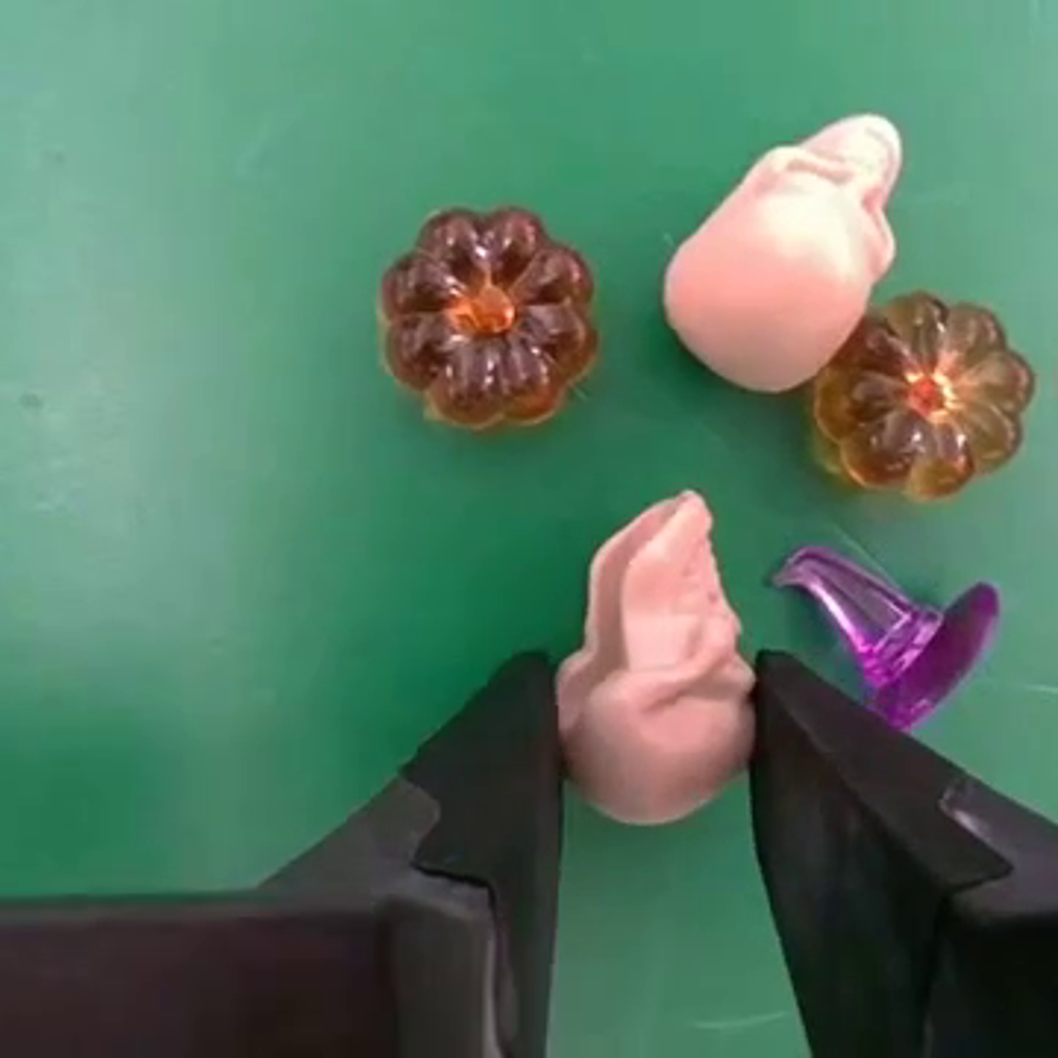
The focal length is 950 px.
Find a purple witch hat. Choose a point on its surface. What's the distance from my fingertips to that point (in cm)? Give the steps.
Where the fingertips would meet: pixel (655, 703), depth: about 11.0 cm
Purple witch hat: pixel (915, 645), depth: about 11.1 cm
Ahead = object depth - fingertip depth = 11.1 - 11.0 = 0.1 cm
Right of the fingertips: about 3.1 cm
Down from the fingertips: about -0.6 cm
Distance = sqrt(ahead^2 + right^2 + down^2) = sqrt(0.1^2 + 3.1^2 + (-0.6)^2) = 3.2 cm
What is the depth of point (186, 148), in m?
0.09
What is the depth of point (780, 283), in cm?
9.1
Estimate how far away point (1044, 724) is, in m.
0.12
